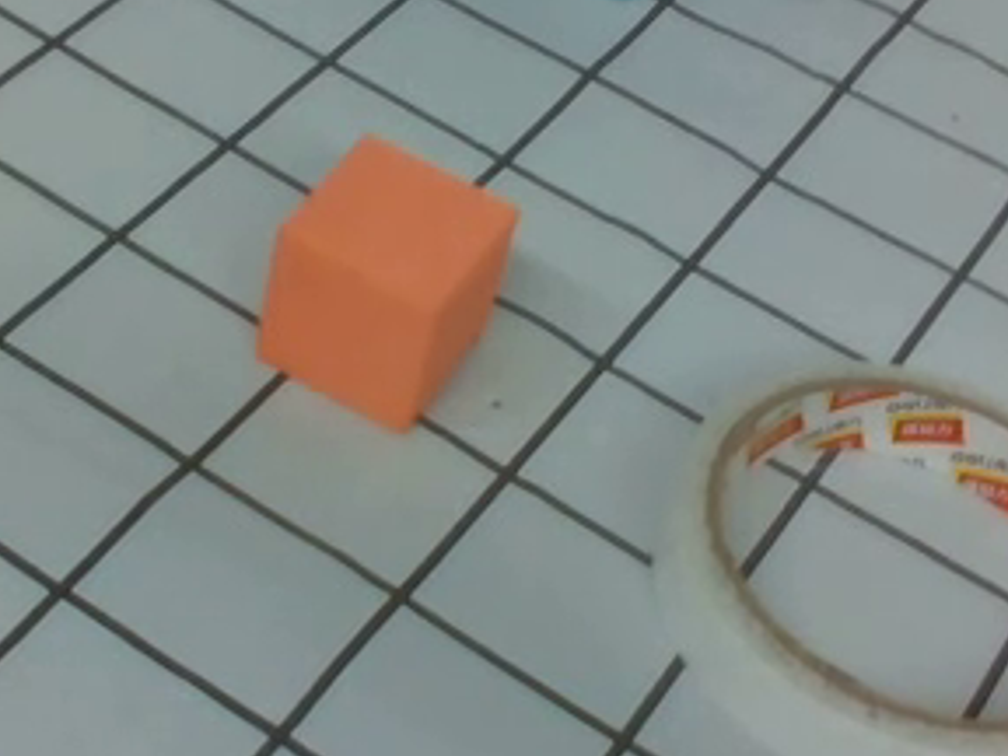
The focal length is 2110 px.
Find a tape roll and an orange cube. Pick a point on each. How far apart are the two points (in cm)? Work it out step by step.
Tape roll: pixel (890, 747), depth ~ 37.8 cm
Orange cube: pixel (393, 253), depth ~ 40.1 cm
Gap across the image ~ 12.6 cm
Depth gap = 40.1 - 37.8 = 2.3 cm
Straight-line distance = sqrt(gap across the image**2 + depth gap**2) = sqrt(12.6**2 + 2.3**2) = 12.8 cm
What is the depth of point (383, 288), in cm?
39.7
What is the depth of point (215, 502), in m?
0.41
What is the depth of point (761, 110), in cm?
50.6
